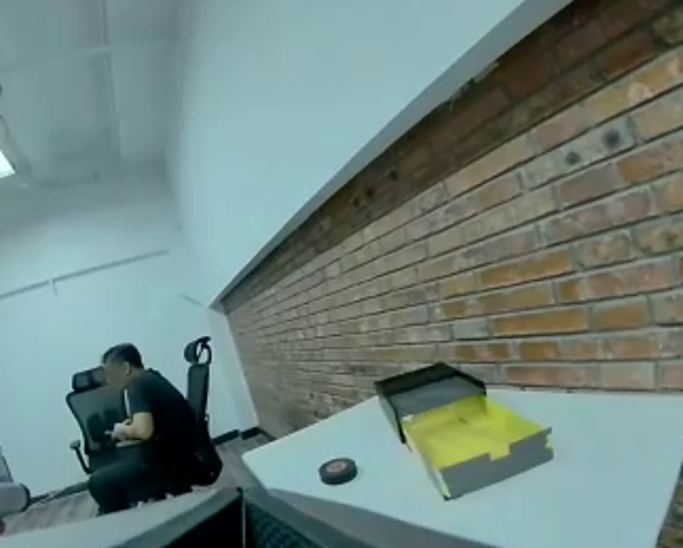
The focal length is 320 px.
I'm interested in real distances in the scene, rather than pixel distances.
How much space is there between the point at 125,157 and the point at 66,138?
0.65 meters

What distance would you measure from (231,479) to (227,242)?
1679 millimetres

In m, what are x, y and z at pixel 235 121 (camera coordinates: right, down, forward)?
(-0.446, -0.711, 1.367)

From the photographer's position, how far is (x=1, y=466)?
5.186 ft

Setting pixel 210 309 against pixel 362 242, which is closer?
pixel 362 242

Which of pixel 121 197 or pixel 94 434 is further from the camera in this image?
pixel 121 197

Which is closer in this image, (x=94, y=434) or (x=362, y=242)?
(x=362, y=242)

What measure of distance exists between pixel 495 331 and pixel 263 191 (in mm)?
1010

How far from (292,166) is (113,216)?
2532 mm

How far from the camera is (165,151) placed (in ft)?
9.05

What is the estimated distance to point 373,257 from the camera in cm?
109.7

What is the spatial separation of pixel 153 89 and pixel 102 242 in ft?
4.88

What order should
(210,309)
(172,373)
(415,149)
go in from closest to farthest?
(415,149)
(172,373)
(210,309)

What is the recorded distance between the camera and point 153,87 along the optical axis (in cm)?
203.2

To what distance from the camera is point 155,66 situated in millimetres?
1860

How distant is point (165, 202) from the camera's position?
290.0 centimetres

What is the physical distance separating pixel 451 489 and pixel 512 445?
110 millimetres

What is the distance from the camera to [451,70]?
1.948 feet

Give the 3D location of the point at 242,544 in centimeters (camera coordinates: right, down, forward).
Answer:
(-2.9, 9.2, 8.2)

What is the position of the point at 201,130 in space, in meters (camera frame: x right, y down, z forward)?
(-0.795, -0.904, 1.771)

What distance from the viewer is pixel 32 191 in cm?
222.8

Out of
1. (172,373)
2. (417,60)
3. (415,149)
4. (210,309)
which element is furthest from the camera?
(210,309)

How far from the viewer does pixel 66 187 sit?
7.947 feet
